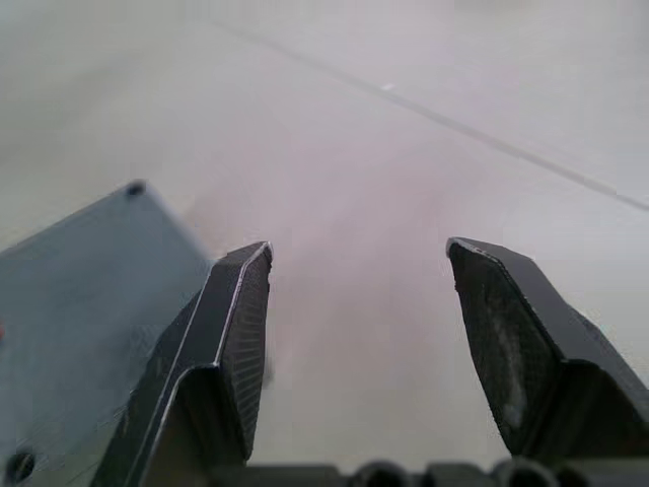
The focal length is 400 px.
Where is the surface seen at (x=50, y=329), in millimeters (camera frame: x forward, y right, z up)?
(113, -79, -26)

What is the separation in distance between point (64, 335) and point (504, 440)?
11.4 centimetres

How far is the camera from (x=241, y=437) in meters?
0.066

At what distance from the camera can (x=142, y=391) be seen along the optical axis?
0.188ft

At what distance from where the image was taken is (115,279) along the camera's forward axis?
0.123m

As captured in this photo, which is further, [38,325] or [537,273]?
[38,325]

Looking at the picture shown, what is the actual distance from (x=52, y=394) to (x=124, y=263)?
42 millimetres

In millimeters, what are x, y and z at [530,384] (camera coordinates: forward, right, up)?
(63, 33, -23)

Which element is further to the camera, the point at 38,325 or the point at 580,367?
the point at 38,325

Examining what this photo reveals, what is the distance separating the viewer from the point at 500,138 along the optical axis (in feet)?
0.768

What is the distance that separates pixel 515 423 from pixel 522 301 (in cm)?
2.1

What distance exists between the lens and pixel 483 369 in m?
0.080

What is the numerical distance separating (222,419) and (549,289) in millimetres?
59

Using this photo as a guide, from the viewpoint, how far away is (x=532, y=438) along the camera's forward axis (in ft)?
0.212

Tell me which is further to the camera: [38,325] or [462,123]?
[462,123]

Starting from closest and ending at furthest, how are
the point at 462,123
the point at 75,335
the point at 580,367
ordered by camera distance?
the point at 580,367, the point at 75,335, the point at 462,123

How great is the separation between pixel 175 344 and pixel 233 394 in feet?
0.040

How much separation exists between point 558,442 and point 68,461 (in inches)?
4.13

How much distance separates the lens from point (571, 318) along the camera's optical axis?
63 mm

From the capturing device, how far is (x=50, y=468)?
9.3 cm

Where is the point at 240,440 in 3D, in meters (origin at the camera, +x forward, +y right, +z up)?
(0.066, -0.014, -0.034)

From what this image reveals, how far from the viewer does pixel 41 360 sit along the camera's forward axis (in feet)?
0.352

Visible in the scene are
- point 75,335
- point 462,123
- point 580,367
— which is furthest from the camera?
point 462,123
